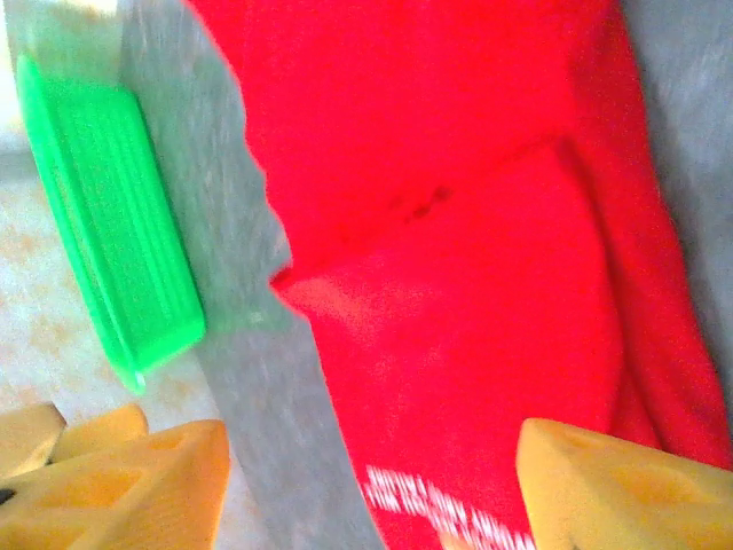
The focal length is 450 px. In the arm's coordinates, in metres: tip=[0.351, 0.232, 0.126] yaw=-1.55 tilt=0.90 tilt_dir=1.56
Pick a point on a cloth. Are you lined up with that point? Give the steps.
Cloth: at (397, 108)
Spot straight below the gripper: (588, 308)
Gap right in the picture ≈ -0.091 m
Gap up in the picture ≈ 0.055 m
Picture right, in the arm's axes = (cos(yaw), sin(yaw)) = (cos(-1.55), sin(-1.55)) = (0.021, -1.000)
Picture up, in the arm's axes = (-sin(yaw), cos(yaw)) = (1.000, 0.021)
Move = gap right * picture right + gap up * picture up = -0.091 * (0.021, -1.000) + 0.055 * (1.000, 0.021) = (0.053, 0.092) m
Target = tip + move = (0.351, 0.232) + (0.053, 0.092) = (0.404, 0.324) m
Distance to move = sqrt(0.053^2 + 0.092^2) = 0.106 m
Lined up (within 0.02 m)? 0.106 >= 0.02, so no
